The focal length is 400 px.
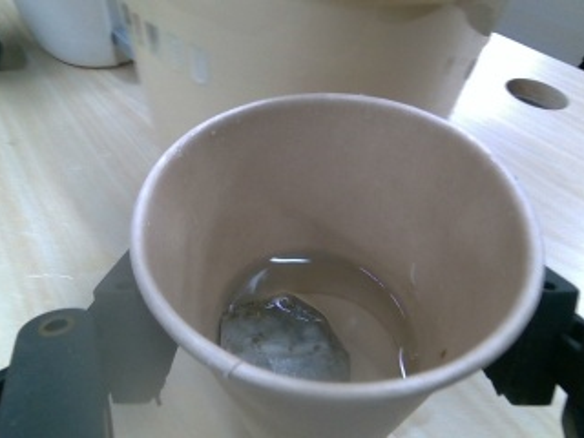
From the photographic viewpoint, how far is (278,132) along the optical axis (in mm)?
95

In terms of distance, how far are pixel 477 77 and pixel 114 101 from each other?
29.6 centimetres

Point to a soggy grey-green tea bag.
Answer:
(283, 334)

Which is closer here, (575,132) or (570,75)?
(575,132)

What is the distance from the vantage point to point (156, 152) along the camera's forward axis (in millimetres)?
237

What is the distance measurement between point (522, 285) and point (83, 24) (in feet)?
1.020

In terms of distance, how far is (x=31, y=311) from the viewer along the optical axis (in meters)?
0.162

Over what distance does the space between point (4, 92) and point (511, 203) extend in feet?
1.048

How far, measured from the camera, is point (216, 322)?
123 millimetres

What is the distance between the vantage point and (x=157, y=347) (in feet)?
0.241

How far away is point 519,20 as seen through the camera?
137.2 cm

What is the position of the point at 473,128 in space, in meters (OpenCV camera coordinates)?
(0.130, -0.065, 0.288)

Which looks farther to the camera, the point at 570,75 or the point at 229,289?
the point at 570,75

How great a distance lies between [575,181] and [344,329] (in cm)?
20.8

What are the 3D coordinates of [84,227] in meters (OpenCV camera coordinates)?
(-0.104, 0.004, 0.194)

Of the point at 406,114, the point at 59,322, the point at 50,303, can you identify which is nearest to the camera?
the point at 59,322

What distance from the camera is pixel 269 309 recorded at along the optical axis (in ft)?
0.459

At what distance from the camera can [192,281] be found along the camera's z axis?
0.303ft
